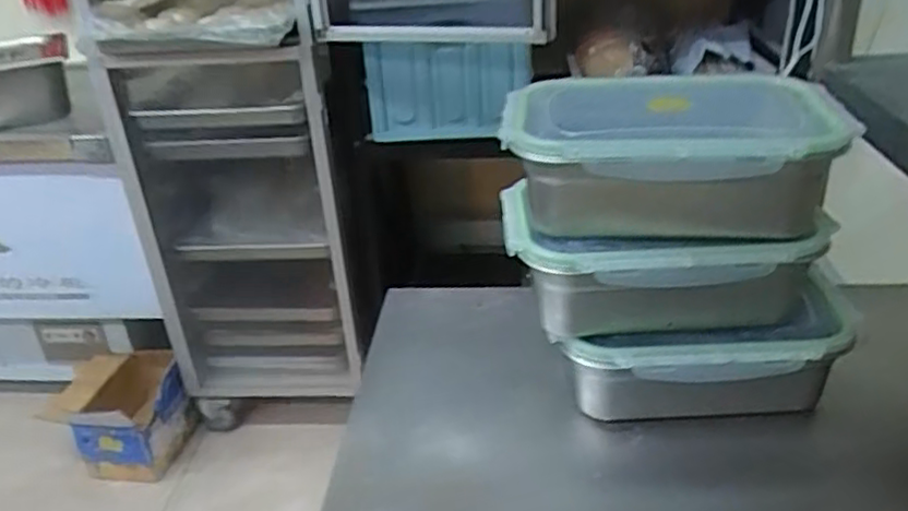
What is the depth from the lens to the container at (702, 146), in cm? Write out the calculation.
Opposite edges: (499, 132), (860, 132)
Physical size across the view ≈ 33.9 cm
Apparent size = 860 − 499 = 361 px
Focal length ≈ 730 px
Distance from the camera = focal length × physical size ÷ apparent size = 730 × 33.9 ÷ 361 = 68.6 cm
